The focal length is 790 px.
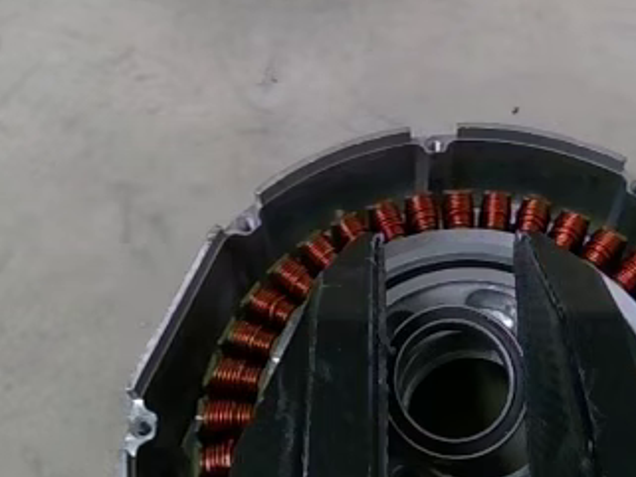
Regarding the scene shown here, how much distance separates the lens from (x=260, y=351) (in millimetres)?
107

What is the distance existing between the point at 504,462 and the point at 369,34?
0.361ft

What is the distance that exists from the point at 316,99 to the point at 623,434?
0.113 meters

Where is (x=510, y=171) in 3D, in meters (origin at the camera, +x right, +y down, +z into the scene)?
(0.029, -0.010, 0.116)

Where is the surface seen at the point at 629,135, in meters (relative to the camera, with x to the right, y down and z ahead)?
(0.062, -0.020, 0.152)

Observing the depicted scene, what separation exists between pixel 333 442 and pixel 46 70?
141 millimetres

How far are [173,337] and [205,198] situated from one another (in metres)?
0.053

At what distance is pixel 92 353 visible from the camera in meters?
0.136

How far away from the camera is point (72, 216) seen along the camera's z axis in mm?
154

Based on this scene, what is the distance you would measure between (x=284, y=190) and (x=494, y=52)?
3.16 inches

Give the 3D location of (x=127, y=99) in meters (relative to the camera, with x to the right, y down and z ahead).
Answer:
(-0.042, -0.031, 0.173)

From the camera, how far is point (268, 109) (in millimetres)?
167

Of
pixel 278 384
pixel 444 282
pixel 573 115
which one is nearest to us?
pixel 278 384

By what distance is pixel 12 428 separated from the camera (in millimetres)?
129

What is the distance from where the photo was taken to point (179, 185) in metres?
0.156

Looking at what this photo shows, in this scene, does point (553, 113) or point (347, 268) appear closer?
point (347, 268)

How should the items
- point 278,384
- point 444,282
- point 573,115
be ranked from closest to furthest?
1. point 278,384
2. point 444,282
3. point 573,115

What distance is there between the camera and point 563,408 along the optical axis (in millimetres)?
73

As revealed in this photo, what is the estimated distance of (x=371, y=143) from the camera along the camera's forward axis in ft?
0.385

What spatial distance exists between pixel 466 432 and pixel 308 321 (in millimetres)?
34

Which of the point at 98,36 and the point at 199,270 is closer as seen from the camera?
the point at 199,270

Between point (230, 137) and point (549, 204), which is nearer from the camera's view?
point (549, 204)

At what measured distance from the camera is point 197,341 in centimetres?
10.9
